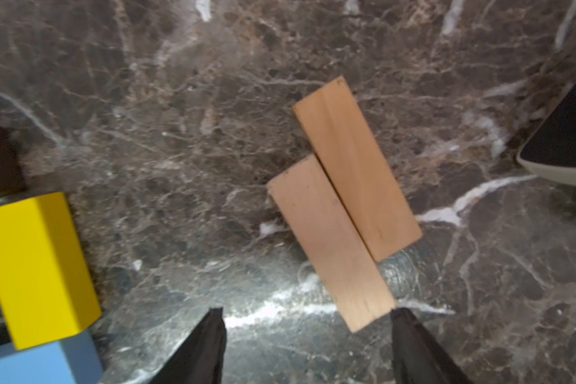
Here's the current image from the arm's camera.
[request] Would a robot be mistaken if it reported that the wood block located at (302, 191) appears left of the pale-blue block located at (35, 379) in the camera image?
[reply] Yes.
[request] If I drag the pale-blue block located at (35, 379) straight away from the wood block located at (302, 191), which way does it move in the image, left or right?
[reply] Left.
[request] Suppose the image is a map with north at the bottom. Is the wood block located at (302, 191) north of the pale-blue block located at (35, 379)?
[reply] No.
